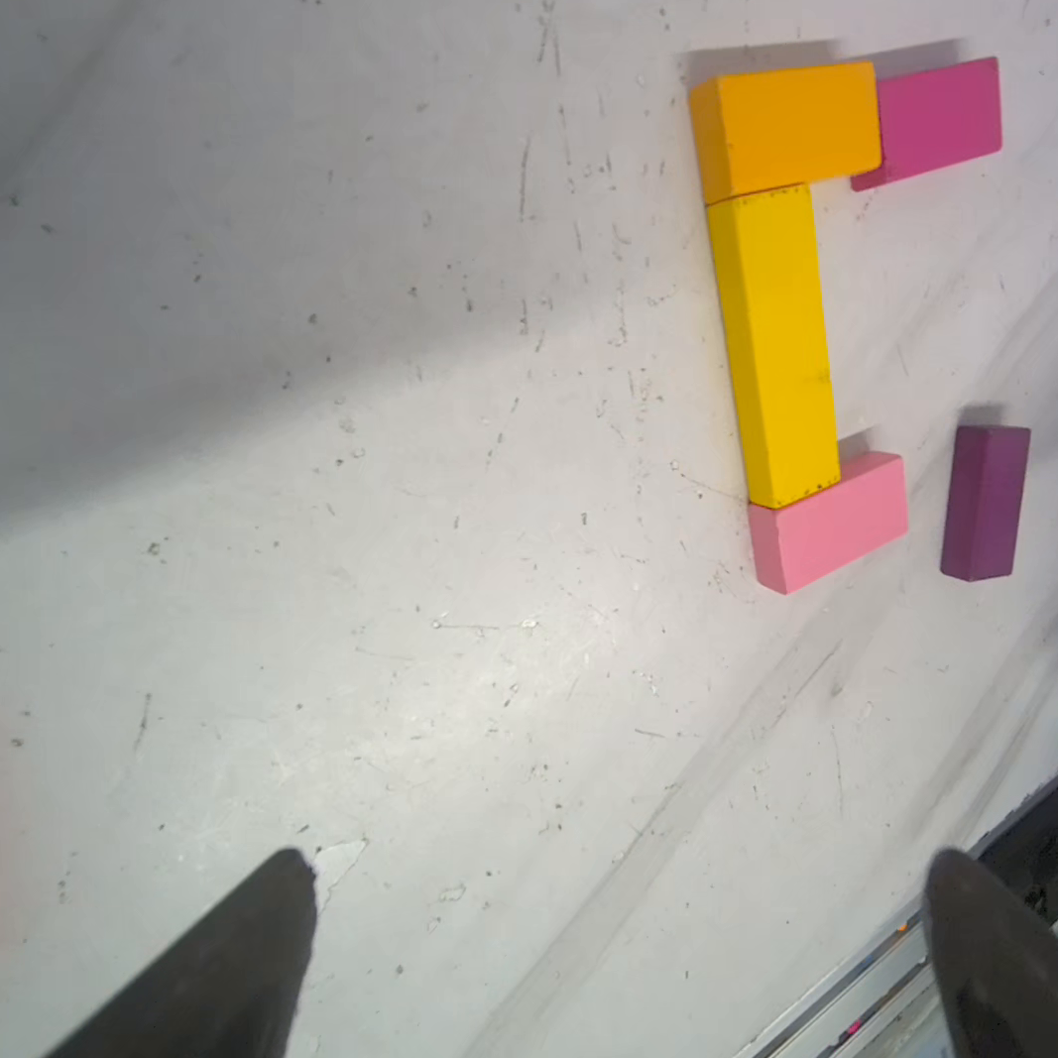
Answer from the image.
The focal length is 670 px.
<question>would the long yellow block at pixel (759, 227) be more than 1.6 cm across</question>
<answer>Yep</answer>
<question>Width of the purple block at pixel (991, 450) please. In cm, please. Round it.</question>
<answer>3 cm</answer>
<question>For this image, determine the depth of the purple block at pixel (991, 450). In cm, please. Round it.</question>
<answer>27 cm</answer>
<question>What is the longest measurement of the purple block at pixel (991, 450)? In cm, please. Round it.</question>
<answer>6 cm</answer>
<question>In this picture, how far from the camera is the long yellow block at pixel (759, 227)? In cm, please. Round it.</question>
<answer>20 cm</answer>
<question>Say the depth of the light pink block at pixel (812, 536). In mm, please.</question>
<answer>228 mm</answer>
